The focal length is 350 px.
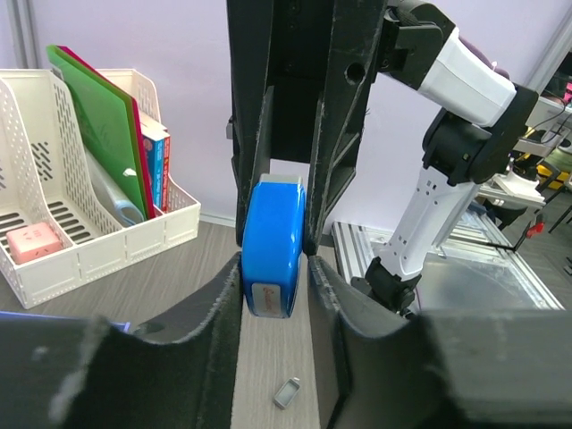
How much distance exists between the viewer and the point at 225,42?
2.276 ft

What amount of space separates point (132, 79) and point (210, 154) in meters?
0.225

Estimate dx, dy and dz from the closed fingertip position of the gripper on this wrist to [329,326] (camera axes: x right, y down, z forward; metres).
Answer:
(0.013, 0.008, -0.066)

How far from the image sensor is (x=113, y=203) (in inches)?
22.71

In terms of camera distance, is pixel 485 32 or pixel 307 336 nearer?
pixel 307 336

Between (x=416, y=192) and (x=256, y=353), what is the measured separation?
1.180ft

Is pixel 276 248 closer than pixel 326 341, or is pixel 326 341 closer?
pixel 326 341

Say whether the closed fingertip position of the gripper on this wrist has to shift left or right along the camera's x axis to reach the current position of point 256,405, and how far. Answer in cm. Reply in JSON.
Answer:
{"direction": "left", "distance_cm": 4.0}

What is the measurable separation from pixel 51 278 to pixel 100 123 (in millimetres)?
254

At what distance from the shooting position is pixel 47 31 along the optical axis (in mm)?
680

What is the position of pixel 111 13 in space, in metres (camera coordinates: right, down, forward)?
(-0.336, -0.387, 0.663)

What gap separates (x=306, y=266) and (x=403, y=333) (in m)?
0.739

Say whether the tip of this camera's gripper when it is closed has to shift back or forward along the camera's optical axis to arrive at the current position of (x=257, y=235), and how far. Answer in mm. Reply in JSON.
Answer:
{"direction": "back", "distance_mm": 19}

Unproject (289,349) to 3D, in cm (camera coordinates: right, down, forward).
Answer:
(0.4, 22.4, 59.3)

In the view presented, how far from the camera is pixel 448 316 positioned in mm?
36

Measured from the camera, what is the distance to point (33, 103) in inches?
24.56

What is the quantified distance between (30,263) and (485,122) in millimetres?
639

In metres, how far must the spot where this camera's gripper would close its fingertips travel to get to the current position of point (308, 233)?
0.017

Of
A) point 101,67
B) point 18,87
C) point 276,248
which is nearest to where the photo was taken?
point 276,248

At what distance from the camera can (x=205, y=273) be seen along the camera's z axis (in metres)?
0.686

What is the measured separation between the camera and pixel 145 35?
686mm

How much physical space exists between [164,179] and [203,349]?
2.334ft

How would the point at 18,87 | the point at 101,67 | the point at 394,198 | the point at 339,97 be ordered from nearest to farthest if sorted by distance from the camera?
1. the point at 339,97
2. the point at 18,87
3. the point at 101,67
4. the point at 394,198

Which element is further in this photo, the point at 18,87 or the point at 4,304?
the point at 18,87

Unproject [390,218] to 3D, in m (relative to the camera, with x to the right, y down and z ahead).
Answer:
(0.278, 0.005, 0.945)

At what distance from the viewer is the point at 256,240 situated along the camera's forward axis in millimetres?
130

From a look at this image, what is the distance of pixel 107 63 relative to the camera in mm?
715
